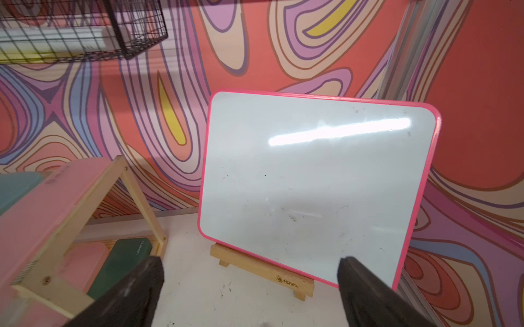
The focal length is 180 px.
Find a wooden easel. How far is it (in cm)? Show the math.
Location: (270, 271)
Edges: (210, 253), (313, 292)
Span in the image = √((313 - 210)² + (292 - 253)²) = 110 px
Physical span ≈ 19.1 cm
Distance from the camera = focal length · physical span / span in the image = 180 · 19.1 / 110 = 31.3 cm
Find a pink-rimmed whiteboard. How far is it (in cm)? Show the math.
Location: (317, 166)
Edges: (202, 179), (421, 198)
Span in the image = √((421 - 202)² + (198 - 179)²) = 220 px
Physical span ≈ 35.2 cm
Distance from the camera = focal length · physical span / span in the image = 180 · 35.2 / 220 = 28.8 cm
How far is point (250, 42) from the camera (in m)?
0.34
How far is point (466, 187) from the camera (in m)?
0.28
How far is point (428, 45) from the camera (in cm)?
30.7
